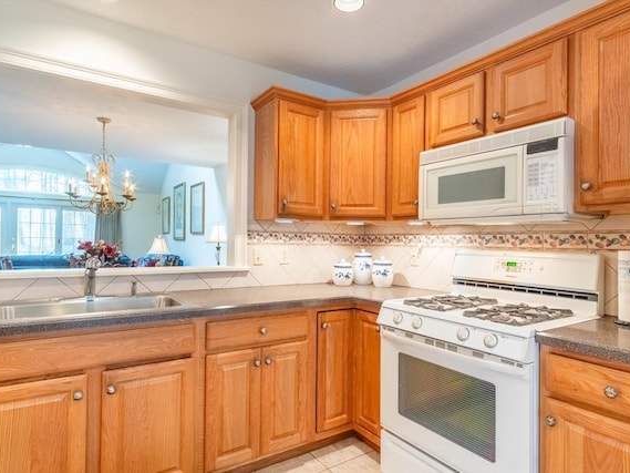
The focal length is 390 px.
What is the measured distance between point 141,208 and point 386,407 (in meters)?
8.48

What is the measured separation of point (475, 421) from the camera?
147 centimetres

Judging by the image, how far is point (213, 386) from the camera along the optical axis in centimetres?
178

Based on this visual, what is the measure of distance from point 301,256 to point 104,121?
2.67 m

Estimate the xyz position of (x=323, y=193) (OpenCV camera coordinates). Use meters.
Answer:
(0.06, -0.28, 2.48)

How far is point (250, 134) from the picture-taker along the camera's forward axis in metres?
2.52

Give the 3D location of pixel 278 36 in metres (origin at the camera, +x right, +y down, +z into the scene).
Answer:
(-0.20, -1.13, 2.17)

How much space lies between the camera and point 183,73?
2.28m

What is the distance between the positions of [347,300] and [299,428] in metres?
0.71

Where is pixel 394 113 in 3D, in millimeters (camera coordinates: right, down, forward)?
(497, -763, 2385)

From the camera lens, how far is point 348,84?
2844mm

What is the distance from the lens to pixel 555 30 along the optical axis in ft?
5.23

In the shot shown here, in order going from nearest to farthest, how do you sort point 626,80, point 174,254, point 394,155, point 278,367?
point 626,80 < point 278,367 < point 394,155 < point 174,254

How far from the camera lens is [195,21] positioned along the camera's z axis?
6.74 ft

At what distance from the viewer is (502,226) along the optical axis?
2104 mm

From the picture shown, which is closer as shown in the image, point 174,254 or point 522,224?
point 522,224

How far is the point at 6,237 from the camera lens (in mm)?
7740

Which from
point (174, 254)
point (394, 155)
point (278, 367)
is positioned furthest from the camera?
point (174, 254)

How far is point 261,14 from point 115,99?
1.84m

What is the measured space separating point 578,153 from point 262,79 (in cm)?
188

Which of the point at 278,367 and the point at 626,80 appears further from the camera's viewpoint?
the point at 278,367

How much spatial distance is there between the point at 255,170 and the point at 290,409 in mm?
1448

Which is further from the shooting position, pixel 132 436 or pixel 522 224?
pixel 522 224
